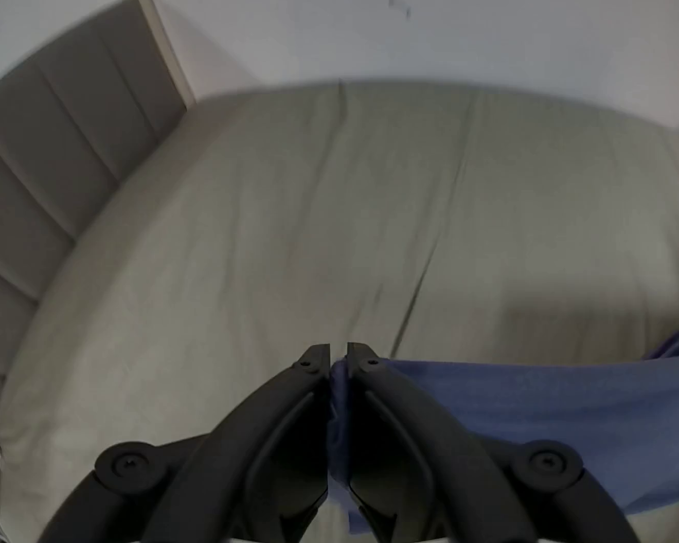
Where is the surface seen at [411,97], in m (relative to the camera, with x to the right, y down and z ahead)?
(0.133, -0.311, 0.456)

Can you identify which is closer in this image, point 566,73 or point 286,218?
point 286,218

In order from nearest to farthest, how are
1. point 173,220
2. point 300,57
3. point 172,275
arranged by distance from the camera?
point 172,275
point 173,220
point 300,57

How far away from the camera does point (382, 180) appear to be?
13.98 inches

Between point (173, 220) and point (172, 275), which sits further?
point (173, 220)

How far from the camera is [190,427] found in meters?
0.232

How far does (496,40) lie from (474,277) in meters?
0.500

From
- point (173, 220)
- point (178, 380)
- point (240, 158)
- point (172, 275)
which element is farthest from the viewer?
point (240, 158)

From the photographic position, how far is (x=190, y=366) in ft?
0.868

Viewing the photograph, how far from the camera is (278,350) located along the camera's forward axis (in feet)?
0.863

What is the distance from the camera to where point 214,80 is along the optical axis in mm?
603

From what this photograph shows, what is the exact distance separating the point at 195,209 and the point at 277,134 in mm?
191

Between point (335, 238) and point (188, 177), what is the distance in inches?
11.86

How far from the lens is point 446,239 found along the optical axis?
0.971 ft

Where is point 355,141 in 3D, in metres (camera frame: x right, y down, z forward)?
(0.025, -0.194, 0.406)

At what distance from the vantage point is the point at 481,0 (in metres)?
0.334

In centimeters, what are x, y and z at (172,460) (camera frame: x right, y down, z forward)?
(-3.9, 4.7, 5.4)

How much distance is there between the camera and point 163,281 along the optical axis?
325 mm

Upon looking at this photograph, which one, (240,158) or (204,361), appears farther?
(240,158)

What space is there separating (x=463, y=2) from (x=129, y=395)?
78.9 centimetres

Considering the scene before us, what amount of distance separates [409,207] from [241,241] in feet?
0.664

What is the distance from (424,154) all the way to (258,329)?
30.6 cm

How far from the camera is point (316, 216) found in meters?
0.340
